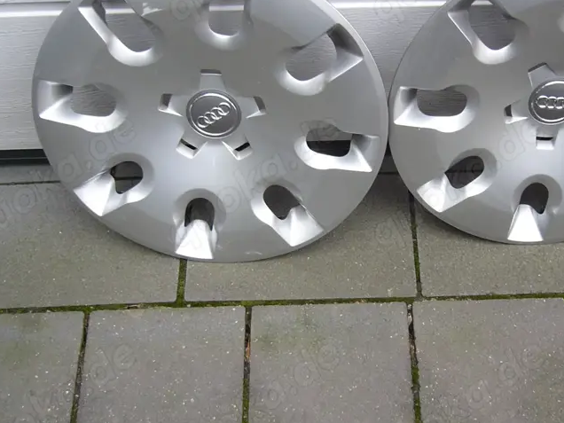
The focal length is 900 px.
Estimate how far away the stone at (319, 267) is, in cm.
122.8
